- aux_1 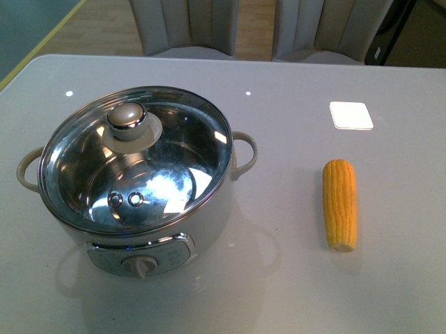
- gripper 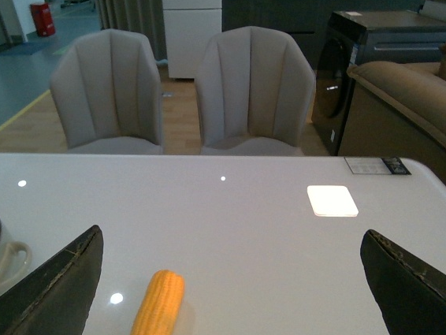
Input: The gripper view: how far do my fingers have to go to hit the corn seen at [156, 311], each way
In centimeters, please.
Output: Left by 7.0 centimetres, then down by 27.7 centimetres, then forward by 17.1 centimetres.
